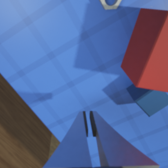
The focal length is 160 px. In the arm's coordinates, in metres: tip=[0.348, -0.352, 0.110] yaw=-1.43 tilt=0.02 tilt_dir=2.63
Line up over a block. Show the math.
Block: at (149, 99)
Spot straight below the gripper: (84, 93)
Error right in the image ≈ 0.059 m
Error up in the image ≈ 0.008 m, after correcting for the viewing angle (in raw pixels, the point is below the landing spot)
Image right, in the arm's axes = (cos(yaw), sin(yaw)) = (cos(-1.43), sin(-1.43)) = (0.140, -0.990)
Image up, in the arm's axes = (-sin(yaw), cos(yaw)) = (0.990, 0.140)
Move = error right * image right + error up * image up = 0.059 * (0.140, -0.990) + 0.008 * (0.990, 0.140) = (0.016, -0.057) m
New position = tip + move = (0.348, -0.352) + (0.016, -0.057) = (0.364, -0.409) m
Distance to move = sqrt(0.016^2 + (-0.057)^2) = 0.059 m
Lined up already (within 0.02 m)? 0.059 >= 0.02, so no
